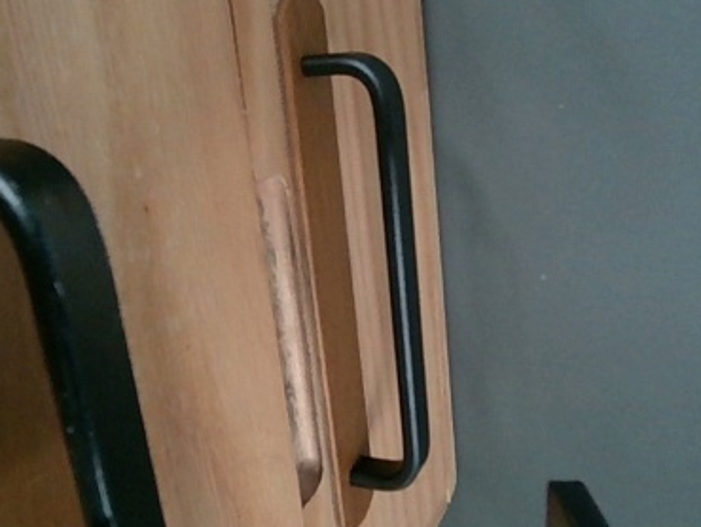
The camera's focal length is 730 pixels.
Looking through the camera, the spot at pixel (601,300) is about 36.8 centimeters away.
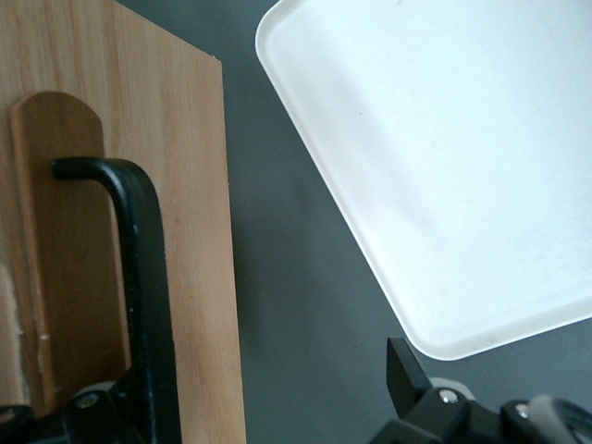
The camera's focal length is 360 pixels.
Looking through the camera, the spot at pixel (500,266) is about 31.4 centimeters away.
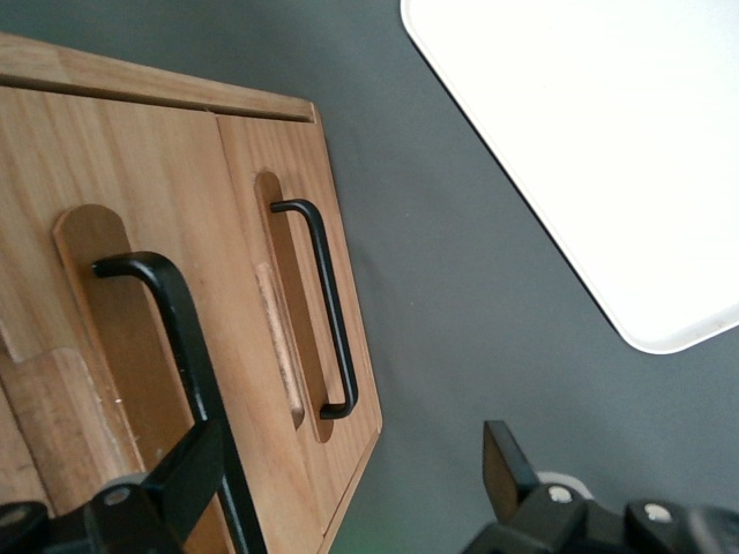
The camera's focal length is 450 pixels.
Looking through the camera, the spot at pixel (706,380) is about 38.5 centimeters away.
